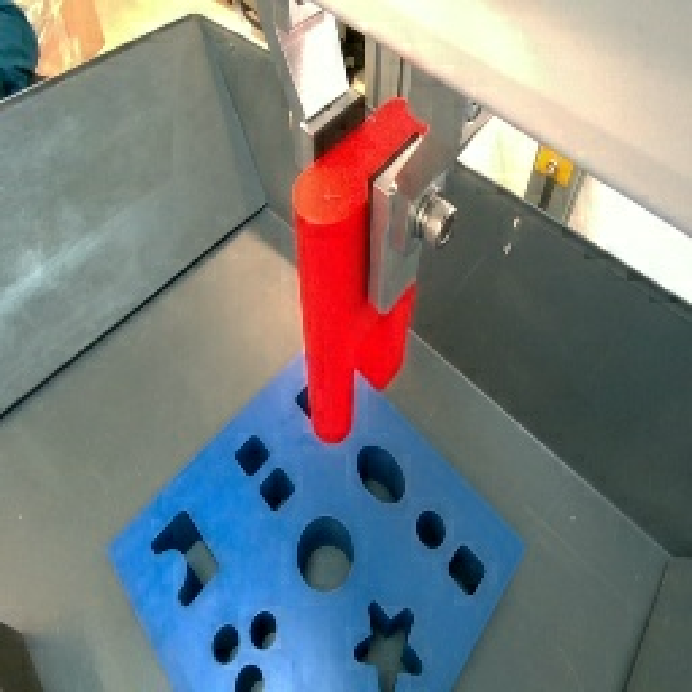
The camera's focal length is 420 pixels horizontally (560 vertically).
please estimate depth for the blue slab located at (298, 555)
From the lens, the blue slab located at (298, 555) is about 32.1 cm away.

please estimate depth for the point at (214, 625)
From the lens, the point at (214, 625) is about 29.2 cm away.

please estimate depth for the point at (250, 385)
From the lens, the point at (250, 385) is about 44.7 cm away.

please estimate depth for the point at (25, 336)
From the lens, the point at (25, 336) is about 43.4 cm away.

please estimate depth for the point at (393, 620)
From the lens, the point at (393, 620) is about 29.8 cm away.

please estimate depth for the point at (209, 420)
From the lens, the point at (209, 420) is about 42.6 cm away.

